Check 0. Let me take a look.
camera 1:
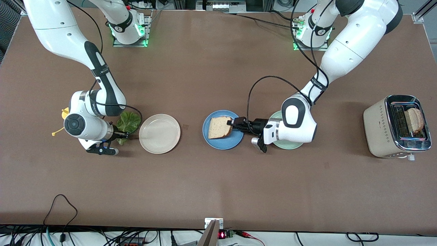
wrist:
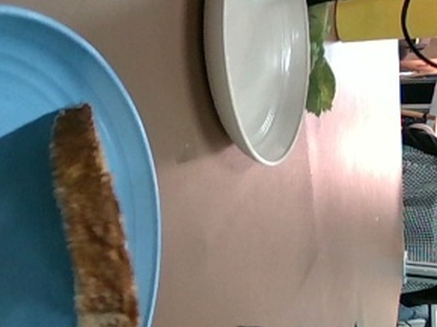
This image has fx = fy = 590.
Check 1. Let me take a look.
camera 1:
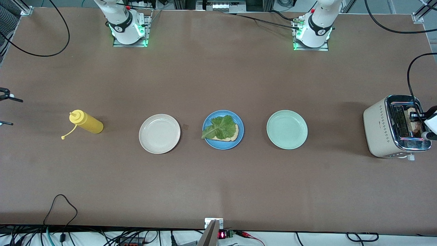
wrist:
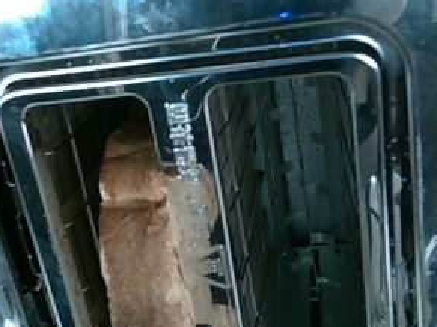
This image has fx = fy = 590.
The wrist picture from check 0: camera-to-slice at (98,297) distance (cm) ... 15.8
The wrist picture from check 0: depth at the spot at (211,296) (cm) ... 44.5
